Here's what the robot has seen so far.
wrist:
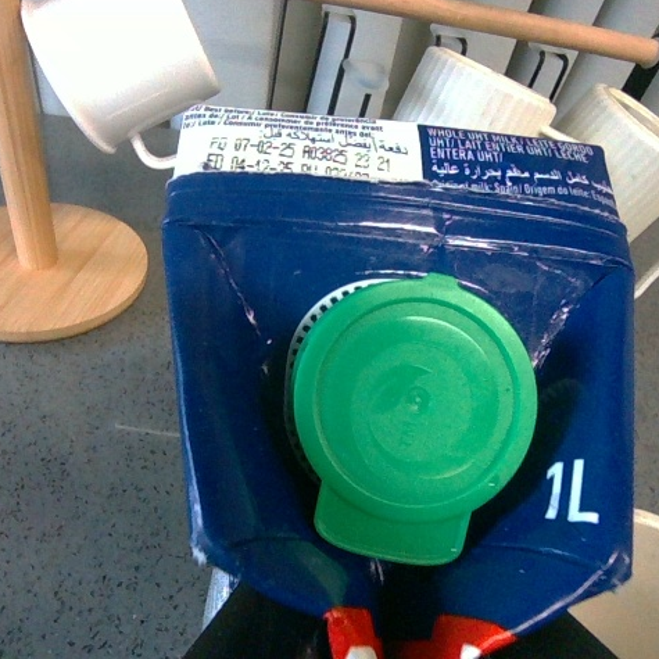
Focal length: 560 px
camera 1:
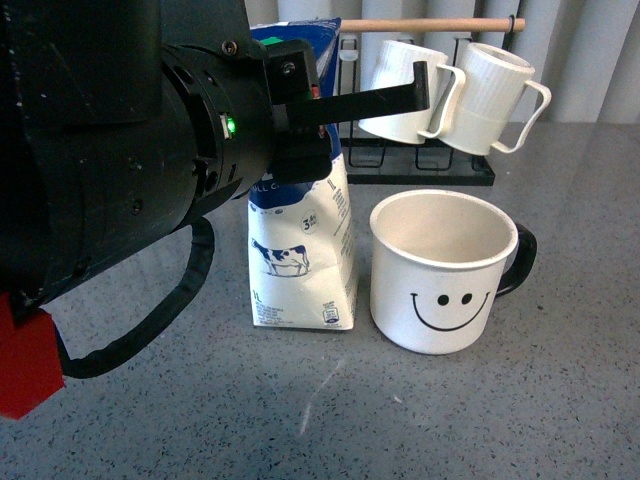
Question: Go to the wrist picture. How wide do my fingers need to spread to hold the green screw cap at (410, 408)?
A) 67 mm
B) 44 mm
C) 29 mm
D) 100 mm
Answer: C) 29 mm

